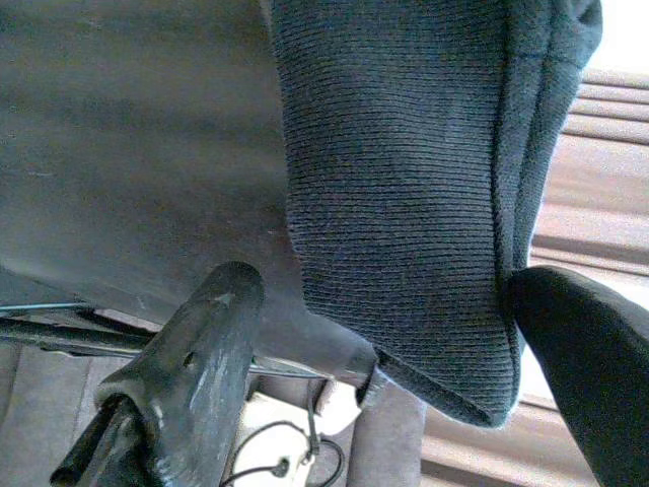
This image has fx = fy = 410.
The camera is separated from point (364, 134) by 10.1 cm.
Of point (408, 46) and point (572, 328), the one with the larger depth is point (408, 46).
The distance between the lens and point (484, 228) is 9.7 cm.
